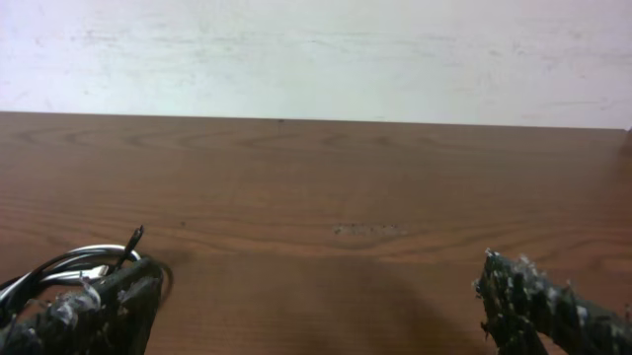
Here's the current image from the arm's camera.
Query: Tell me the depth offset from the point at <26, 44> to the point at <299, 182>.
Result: -5.3 inches
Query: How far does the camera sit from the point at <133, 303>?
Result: 3.1 inches
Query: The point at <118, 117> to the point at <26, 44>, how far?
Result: 7.4 inches
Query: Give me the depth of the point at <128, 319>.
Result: 3.1 inches
